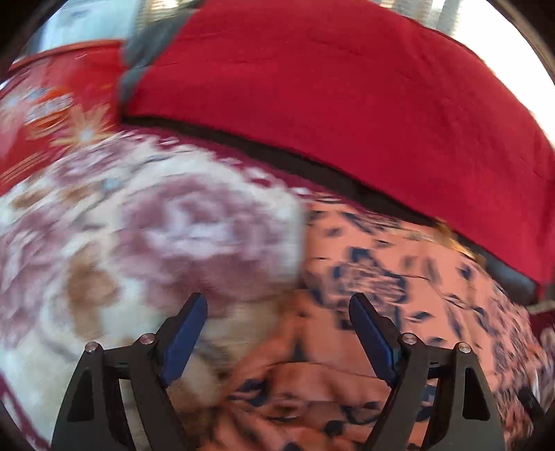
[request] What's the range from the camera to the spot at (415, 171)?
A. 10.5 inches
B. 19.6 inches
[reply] A
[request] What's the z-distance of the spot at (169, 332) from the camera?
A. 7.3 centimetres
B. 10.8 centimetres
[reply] A
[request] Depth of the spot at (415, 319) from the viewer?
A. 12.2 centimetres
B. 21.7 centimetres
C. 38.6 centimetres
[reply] A
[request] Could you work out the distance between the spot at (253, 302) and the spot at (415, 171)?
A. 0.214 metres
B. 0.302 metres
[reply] B
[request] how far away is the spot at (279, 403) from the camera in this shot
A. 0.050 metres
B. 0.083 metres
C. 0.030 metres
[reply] B
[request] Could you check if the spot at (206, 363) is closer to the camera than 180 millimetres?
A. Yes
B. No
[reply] A
